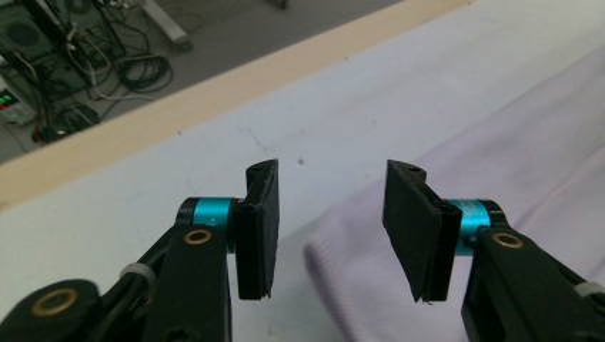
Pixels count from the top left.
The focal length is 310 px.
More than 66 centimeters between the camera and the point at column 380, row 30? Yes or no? no
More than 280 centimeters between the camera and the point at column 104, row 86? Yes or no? no
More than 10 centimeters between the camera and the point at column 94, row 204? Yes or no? yes
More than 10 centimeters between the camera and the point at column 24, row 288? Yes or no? yes
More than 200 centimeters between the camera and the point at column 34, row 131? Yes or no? no
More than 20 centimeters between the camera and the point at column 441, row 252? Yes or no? no
